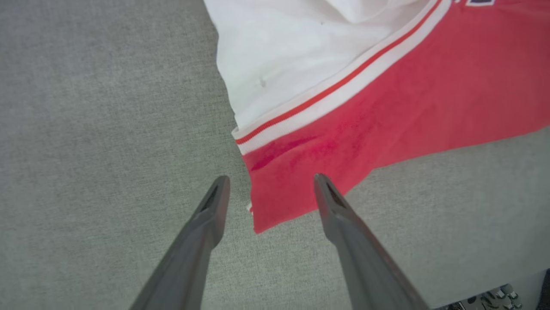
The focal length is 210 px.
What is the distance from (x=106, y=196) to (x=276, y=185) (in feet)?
0.425

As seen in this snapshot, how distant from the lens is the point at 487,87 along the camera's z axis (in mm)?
155

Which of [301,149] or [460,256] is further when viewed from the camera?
[460,256]

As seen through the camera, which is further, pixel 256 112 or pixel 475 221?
pixel 475 221

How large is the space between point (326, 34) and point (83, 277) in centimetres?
26.2

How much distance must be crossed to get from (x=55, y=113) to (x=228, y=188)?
6.34 inches

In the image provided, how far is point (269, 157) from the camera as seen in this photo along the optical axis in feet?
0.481

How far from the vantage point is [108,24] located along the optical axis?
15.0 cm

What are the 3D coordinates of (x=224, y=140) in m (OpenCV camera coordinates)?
(-0.036, -0.006, 0.156)

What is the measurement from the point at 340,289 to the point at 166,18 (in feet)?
0.834

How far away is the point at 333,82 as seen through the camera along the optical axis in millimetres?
144

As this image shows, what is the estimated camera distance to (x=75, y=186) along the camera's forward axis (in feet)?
0.518

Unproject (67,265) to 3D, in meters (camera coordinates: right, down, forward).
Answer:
(-0.167, 0.095, 0.163)

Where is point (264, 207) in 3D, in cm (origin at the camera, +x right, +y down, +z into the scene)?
(-0.7, 4.4, 15.7)

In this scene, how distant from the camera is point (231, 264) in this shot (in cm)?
16.7

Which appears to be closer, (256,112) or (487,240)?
(256,112)

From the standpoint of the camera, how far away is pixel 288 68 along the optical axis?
0.454ft

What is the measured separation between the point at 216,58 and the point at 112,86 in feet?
0.273

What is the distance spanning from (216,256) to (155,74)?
146 millimetres

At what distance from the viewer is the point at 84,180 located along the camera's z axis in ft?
0.517

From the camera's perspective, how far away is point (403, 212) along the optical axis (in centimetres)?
16.7
